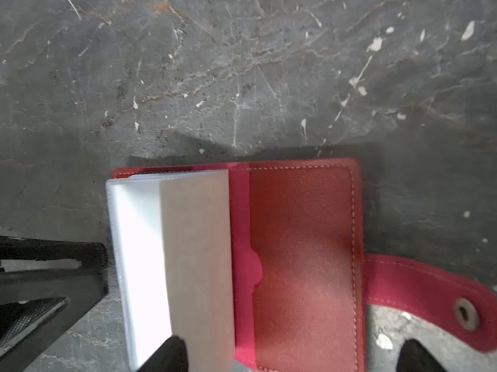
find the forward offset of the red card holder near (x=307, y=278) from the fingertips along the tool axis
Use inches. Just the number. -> 2.0
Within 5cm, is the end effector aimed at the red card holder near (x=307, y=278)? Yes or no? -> yes
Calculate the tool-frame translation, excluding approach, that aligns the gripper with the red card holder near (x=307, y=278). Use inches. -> right: 0.3 / down: 0.8
